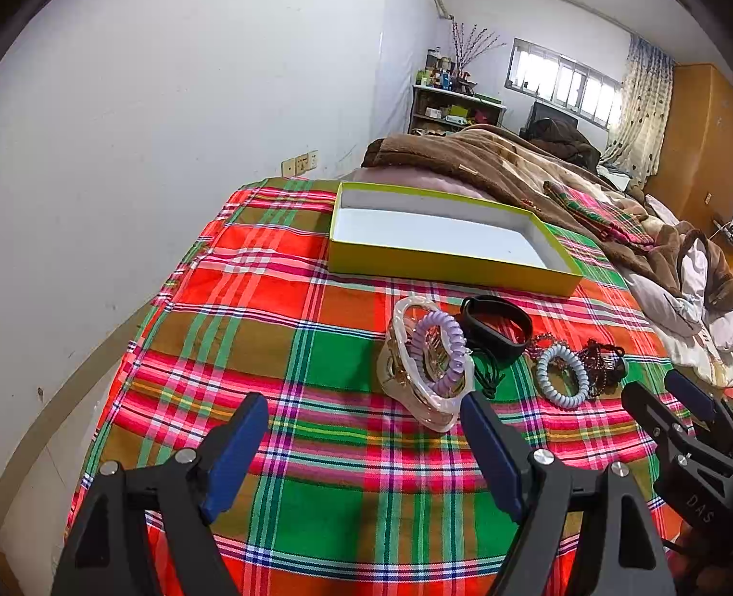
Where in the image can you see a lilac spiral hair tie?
(439, 353)

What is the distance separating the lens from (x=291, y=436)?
15.3 centimetres

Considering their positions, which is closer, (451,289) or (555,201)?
(451,289)

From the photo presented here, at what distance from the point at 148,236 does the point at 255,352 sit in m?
0.788

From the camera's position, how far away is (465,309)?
0.748 feet

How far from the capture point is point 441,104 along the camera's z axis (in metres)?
1.988

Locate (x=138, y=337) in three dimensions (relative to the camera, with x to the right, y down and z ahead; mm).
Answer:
(-184, 29, 186)

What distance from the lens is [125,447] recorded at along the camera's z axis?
121mm

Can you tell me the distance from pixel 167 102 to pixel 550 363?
3.198ft

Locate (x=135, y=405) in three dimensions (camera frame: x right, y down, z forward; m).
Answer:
(-0.156, 0.070, 0.145)

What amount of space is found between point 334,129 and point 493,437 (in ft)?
5.057

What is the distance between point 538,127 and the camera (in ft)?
5.797

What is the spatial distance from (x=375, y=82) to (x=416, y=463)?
1880mm

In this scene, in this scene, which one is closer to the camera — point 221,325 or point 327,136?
point 221,325

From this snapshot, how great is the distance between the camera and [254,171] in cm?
99.9

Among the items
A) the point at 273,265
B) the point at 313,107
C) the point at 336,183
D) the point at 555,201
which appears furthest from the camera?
the point at 313,107

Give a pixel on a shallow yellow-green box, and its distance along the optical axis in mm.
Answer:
[444, 262], 256 mm

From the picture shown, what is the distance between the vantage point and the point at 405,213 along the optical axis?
372 mm

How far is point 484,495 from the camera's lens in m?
0.132
